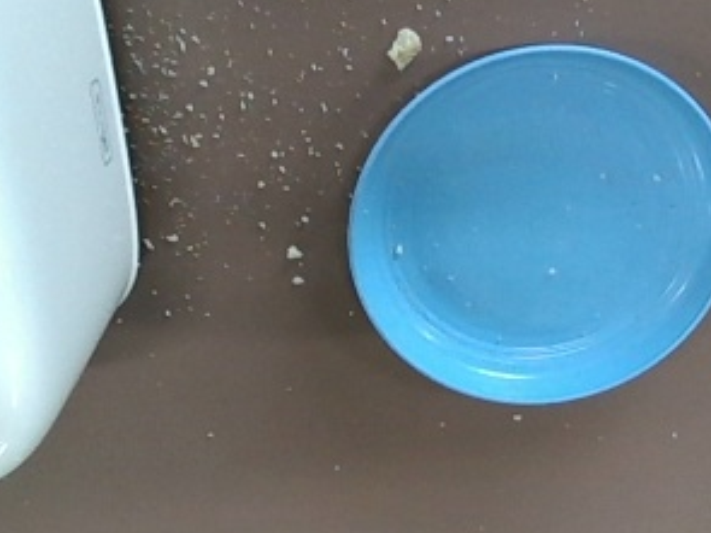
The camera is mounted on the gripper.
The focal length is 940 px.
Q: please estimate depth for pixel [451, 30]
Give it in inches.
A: 17.3 inches
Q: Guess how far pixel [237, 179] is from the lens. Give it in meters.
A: 0.476 meters
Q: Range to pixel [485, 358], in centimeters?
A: 50.9 centimeters
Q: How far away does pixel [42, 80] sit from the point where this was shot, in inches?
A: 14.0 inches
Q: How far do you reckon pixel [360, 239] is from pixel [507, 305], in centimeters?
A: 9.3 centimeters
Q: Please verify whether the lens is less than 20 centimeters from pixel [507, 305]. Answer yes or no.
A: no
